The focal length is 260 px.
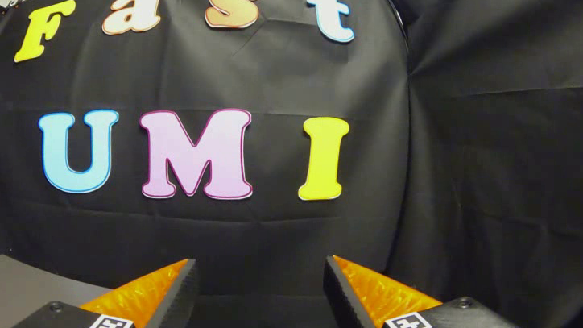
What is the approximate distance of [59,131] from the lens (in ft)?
2.085

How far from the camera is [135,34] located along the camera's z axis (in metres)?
0.699

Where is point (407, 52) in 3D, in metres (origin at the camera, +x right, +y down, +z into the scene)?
(0.495, -0.518, 0.932)

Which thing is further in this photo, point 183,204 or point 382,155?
point 382,155

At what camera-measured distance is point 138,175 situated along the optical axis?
727mm

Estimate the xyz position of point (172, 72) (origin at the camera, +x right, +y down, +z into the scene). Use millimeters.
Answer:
(-379, -340, 746)

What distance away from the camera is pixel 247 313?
2.643 ft

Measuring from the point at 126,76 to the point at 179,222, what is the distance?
1.900ft

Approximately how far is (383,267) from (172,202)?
0.816 metres

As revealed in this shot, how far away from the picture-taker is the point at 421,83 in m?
0.864

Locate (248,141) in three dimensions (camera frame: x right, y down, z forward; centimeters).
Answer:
(-13.3, -8.0, 80.8)

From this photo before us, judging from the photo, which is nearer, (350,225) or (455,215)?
(455,215)

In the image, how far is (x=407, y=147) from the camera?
918 millimetres

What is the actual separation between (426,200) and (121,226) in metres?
1.027

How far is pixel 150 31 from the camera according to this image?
2.340 feet

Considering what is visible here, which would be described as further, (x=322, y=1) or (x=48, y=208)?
(x=322, y=1)

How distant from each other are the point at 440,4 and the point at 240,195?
1.065m

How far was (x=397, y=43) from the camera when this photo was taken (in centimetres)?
92.8

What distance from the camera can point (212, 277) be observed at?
78.0 centimetres

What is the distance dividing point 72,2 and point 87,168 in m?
0.844

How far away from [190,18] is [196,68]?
24.1 cm
